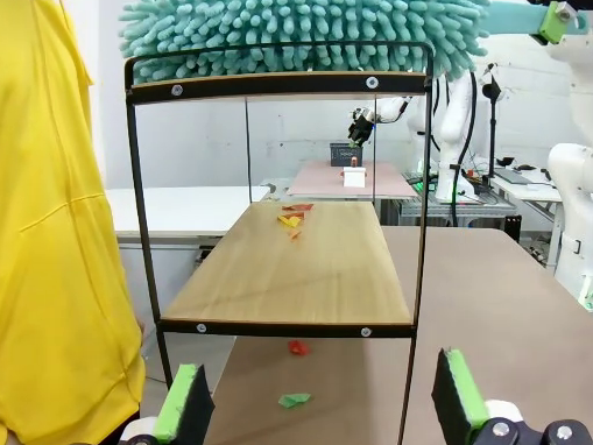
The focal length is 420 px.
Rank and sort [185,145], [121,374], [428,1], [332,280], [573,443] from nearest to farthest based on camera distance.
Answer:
[573,443]
[428,1]
[332,280]
[121,374]
[185,145]

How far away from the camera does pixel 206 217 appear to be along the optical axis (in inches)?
49.16

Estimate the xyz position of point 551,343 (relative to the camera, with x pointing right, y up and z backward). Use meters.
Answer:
(0.377, -0.171, -0.522)

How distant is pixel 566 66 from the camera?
300.4 cm

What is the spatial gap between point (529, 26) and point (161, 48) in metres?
0.292

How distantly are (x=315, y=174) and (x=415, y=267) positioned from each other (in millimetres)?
1523

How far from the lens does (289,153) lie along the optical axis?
3.469m

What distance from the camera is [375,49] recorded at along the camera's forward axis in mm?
252

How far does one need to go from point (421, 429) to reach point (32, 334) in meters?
0.429

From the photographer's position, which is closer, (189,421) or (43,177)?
(189,421)

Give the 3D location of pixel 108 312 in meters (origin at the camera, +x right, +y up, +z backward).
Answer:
(-0.247, -0.115, -0.506)

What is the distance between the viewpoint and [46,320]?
39.8 centimetres

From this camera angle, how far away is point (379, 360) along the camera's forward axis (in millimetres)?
522

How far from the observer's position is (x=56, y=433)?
1.277 feet

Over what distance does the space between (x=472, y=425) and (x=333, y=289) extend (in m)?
0.264

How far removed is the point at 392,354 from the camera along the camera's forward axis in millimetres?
532

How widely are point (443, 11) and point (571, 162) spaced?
0.809 metres

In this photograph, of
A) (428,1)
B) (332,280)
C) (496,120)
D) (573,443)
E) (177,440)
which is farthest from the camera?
(496,120)

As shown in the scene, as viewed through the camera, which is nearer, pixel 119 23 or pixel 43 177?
pixel 43 177

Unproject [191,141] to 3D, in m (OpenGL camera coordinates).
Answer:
(-0.762, 0.598, -2.970)

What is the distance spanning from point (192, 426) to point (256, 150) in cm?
345.3

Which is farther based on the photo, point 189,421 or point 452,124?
point 452,124

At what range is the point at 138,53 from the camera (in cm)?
27.5
